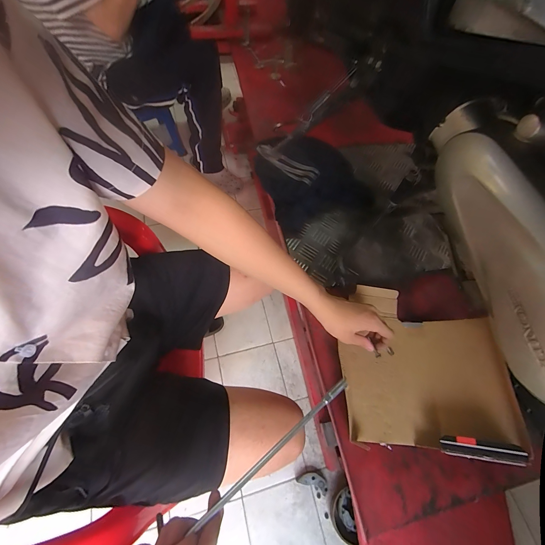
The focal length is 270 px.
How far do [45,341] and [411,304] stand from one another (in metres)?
0.582

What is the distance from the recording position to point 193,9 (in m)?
0.922

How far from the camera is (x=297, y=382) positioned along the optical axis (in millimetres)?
913

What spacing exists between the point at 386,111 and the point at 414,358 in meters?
0.428

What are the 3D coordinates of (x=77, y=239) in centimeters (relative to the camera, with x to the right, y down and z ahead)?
(-17.8, -3.0, 24.9)

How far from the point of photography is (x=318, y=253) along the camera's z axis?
0.595 m

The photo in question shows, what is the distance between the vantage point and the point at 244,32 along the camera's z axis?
2.948 feet

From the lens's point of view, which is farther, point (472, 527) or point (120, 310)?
point (472, 527)

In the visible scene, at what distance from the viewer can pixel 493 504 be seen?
25.65 inches

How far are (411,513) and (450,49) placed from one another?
0.583 meters

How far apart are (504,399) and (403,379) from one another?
13.9cm

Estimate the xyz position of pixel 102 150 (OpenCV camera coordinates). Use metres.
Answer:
(-0.144, -0.104, 0.232)

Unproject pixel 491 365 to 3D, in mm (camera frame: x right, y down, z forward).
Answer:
(348, 148, 434)

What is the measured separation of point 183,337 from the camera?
1.709 feet

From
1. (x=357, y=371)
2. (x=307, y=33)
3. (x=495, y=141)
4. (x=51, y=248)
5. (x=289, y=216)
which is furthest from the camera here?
(x=307, y=33)

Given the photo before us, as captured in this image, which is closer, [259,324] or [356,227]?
[356,227]

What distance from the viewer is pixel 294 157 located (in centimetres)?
63.3

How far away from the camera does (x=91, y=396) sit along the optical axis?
0.345 m

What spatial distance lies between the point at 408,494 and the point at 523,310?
329 millimetres

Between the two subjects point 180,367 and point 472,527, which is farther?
point 472,527

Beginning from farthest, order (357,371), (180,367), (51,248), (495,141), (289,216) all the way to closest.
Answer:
(289,216) → (180,367) → (357,371) → (495,141) → (51,248)

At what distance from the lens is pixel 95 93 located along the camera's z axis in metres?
0.227

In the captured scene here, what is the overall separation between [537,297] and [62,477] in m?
0.588
